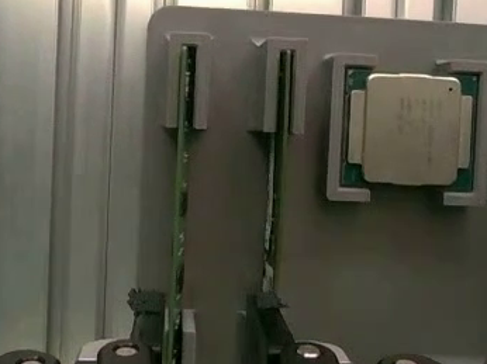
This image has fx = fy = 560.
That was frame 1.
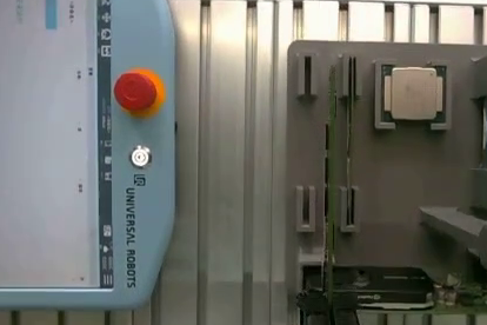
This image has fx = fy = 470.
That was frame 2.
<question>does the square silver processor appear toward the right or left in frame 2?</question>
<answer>right</answer>
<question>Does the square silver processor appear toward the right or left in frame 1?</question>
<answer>right</answer>
